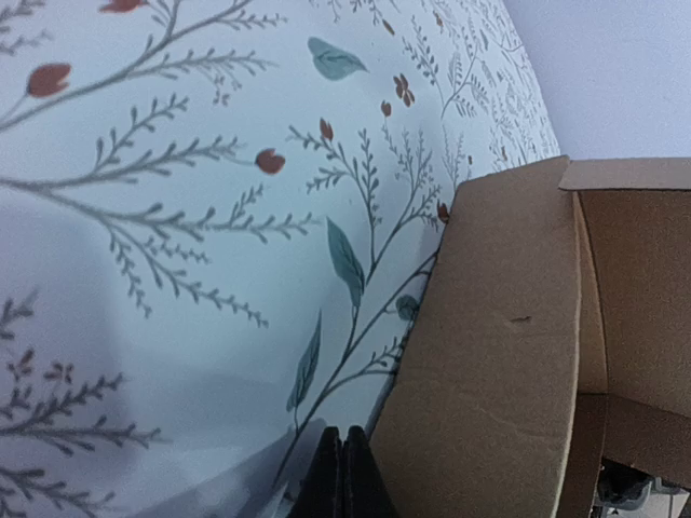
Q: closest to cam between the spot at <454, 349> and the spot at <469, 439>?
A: Pretty sure it's the spot at <469, 439>.
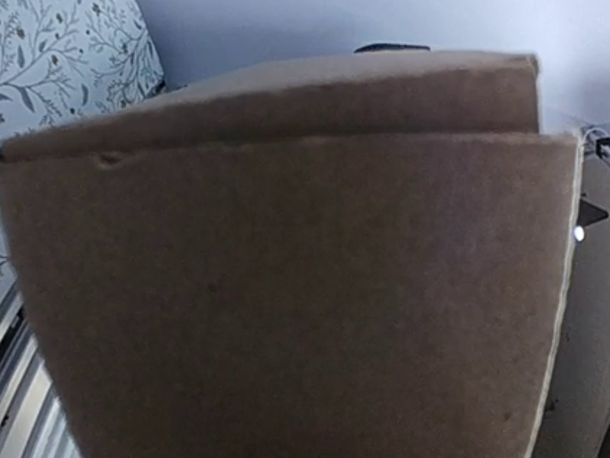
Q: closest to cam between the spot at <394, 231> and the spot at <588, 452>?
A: Pretty sure it's the spot at <394, 231>.
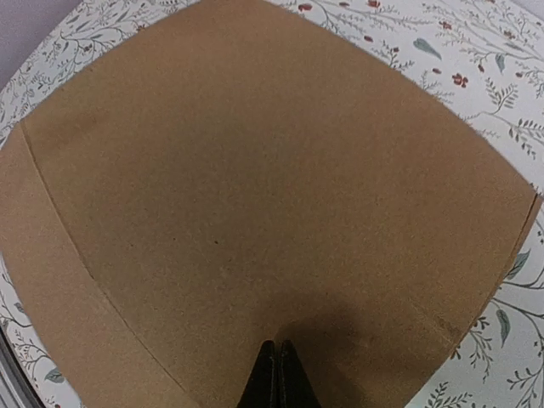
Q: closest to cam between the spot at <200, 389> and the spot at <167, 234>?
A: Pretty sure it's the spot at <200, 389>.
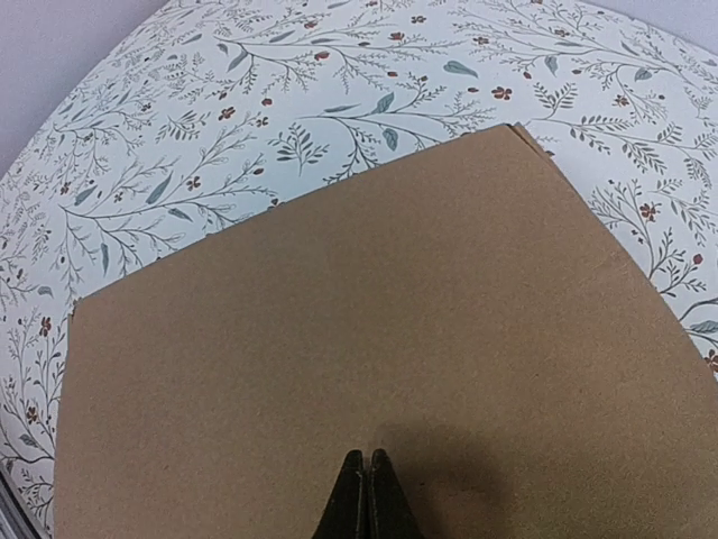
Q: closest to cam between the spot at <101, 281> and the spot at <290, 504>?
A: Pretty sure it's the spot at <290, 504>.
